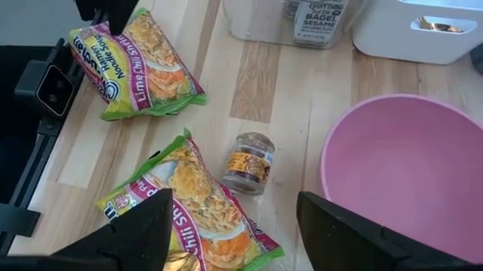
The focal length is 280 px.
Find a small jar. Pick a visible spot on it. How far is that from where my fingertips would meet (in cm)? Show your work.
Where the fingertips would meet: pixel (237, 201), depth ≈ 10.9 cm
Small jar: pixel (248, 163), depth ≈ 25.2 cm
Ahead = object depth - fingertip depth = 25.2 - 10.9 = 14.3 cm
Right of the fingertips ≈ 2.4 cm
Down from the fingertips ≈ -1.1 cm
Straight-line distance = √(ahead² + right² + down²) = √(14.3² + 2.4² + (-1.1)²) = 14.5 cm
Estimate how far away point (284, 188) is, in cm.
28.4
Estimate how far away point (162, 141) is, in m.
0.31
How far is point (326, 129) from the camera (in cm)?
30.6
